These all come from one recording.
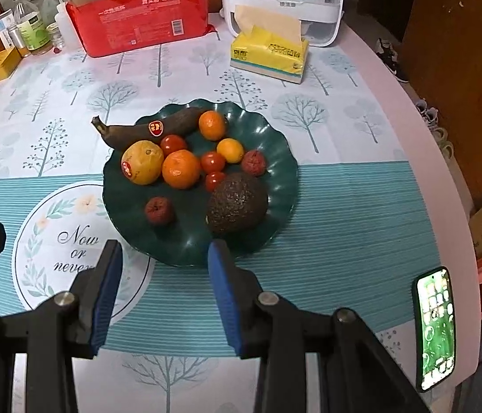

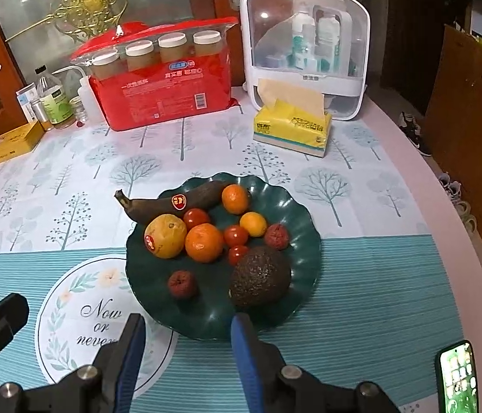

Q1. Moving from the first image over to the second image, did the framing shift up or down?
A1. up

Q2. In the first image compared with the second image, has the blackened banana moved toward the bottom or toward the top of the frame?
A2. toward the top

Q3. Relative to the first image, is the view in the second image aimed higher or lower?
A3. higher

